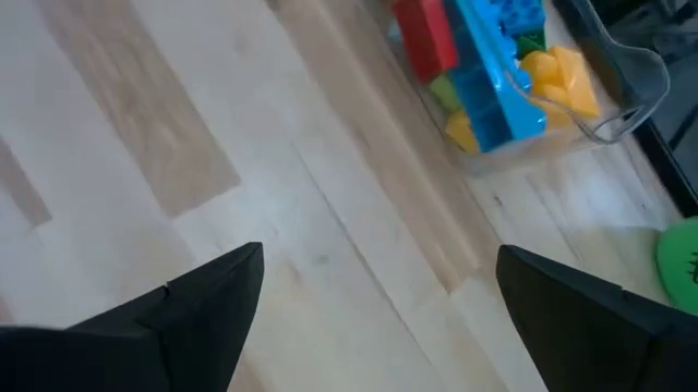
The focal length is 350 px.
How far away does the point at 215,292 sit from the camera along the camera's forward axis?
76mm

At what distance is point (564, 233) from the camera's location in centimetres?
35.1

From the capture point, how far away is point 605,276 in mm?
363

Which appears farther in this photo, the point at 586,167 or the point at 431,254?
the point at 586,167

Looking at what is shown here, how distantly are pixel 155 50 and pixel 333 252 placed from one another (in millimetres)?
167

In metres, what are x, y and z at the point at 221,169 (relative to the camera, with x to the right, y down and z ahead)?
(-0.077, -0.017, 0.215)

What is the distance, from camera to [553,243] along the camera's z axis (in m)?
0.34

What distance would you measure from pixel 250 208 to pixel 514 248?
0.16m

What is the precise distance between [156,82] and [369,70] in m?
0.16

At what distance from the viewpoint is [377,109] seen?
0.931 ft

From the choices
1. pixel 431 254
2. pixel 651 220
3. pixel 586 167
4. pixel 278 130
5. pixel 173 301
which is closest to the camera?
pixel 173 301

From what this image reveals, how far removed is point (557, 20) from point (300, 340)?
509mm

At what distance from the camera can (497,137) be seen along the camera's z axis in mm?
276

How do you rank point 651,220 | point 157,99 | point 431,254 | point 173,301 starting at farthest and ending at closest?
point 651,220 > point 431,254 > point 157,99 > point 173,301

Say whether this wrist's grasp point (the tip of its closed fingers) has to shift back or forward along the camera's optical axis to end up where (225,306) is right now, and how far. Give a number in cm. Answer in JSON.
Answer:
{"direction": "back", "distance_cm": 2.8}

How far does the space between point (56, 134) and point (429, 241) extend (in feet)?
0.79

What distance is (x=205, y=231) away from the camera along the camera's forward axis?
0.660ft

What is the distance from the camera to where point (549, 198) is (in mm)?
354

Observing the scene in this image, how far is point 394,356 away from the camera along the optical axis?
0.765 ft

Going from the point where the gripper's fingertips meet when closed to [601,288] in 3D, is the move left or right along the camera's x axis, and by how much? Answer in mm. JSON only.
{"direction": "right", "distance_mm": 44}

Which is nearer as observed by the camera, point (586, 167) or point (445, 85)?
point (445, 85)

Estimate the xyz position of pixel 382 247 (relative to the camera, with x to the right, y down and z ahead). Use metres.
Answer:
(0.024, 0.036, 0.251)

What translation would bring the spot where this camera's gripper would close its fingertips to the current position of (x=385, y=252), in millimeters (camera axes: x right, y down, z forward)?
(16, 20, 143)

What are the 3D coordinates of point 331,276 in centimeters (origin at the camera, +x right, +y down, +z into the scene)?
(-1.1, 5.1, 22.8)

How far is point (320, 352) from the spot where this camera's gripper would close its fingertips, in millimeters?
130

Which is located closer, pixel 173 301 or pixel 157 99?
pixel 173 301

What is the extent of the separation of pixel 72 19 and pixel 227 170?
0.12 meters
